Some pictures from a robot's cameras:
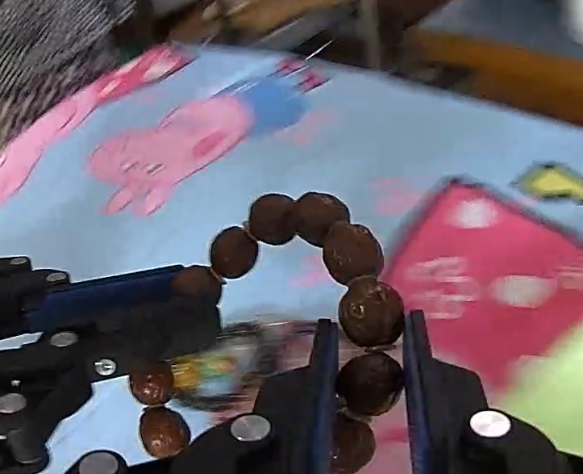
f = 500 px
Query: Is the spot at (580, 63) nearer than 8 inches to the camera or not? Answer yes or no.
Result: no
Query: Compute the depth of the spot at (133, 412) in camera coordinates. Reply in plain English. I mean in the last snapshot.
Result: I'd estimate 11 inches.
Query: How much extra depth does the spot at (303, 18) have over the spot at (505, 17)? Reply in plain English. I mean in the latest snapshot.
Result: The spot at (303, 18) is farther by 39 inches.
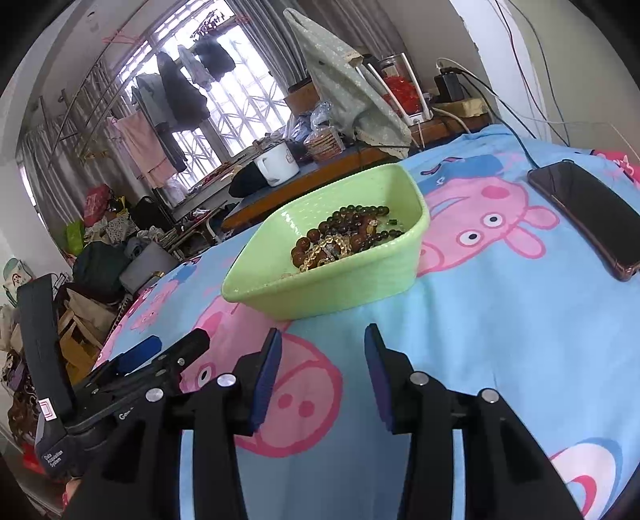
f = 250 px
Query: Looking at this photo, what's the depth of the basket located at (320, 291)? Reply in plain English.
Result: It's 6 inches away.
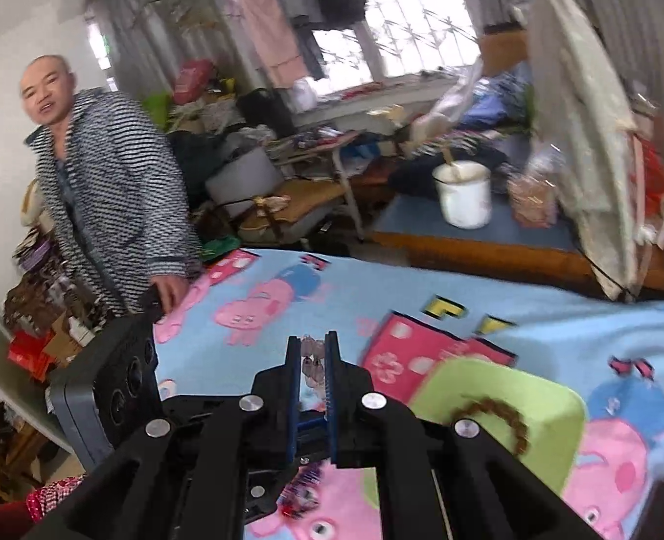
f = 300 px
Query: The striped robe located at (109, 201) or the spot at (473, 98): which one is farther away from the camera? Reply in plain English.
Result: It would be the spot at (473, 98).
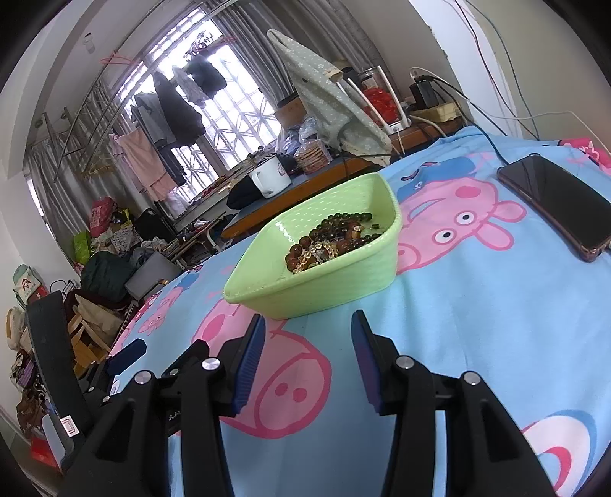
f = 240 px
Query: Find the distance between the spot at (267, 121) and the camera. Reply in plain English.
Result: It's roughly 72 inches from the lens.
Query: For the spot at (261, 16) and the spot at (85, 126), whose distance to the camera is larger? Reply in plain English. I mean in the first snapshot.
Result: Farther: the spot at (261, 16)
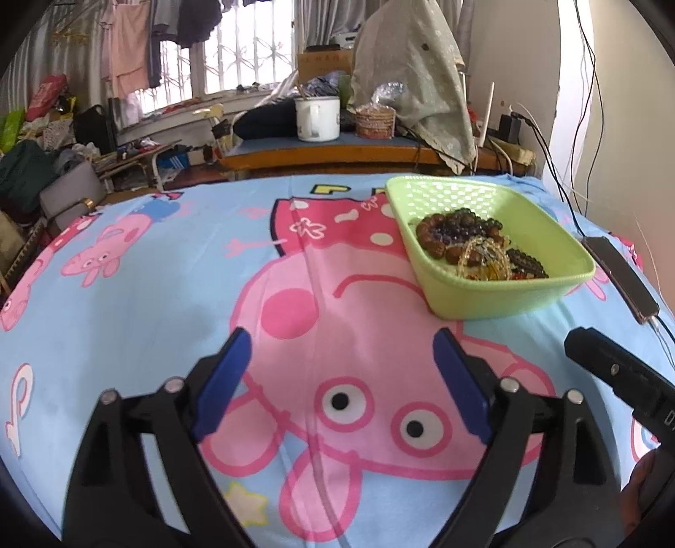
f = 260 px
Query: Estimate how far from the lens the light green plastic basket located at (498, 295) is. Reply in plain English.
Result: 6 inches, roughly.
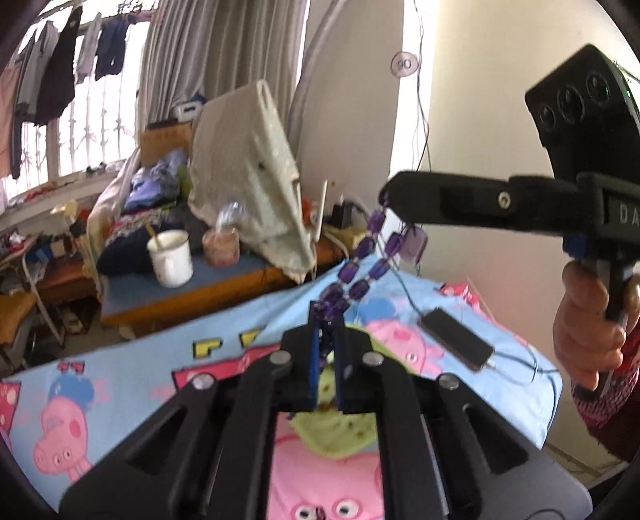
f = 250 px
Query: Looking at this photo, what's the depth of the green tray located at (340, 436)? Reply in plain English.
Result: Looks like 10 inches.
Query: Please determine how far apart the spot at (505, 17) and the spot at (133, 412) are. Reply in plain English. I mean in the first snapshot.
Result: They're about 20 inches apart.
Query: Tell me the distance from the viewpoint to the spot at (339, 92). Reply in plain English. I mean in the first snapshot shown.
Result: I'd say 19 inches.
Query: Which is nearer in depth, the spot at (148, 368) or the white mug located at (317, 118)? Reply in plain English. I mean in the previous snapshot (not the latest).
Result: Closer: the spot at (148, 368)
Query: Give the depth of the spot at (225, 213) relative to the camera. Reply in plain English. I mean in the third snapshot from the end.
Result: The spot at (225, 213) sits about 82 inches away.
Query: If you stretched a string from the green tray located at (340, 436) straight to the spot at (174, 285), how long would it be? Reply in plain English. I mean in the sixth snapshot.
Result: It's about 16 inches.
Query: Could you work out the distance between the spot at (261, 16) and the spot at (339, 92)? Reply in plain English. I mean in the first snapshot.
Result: Roughly 42 inches.
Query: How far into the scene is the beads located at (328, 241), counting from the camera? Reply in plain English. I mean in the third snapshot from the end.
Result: 9 inches.
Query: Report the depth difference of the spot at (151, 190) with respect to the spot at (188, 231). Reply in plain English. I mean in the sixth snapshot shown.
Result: by 10 inches
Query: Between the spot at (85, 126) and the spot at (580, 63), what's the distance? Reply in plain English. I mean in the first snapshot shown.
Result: approx 22 inches
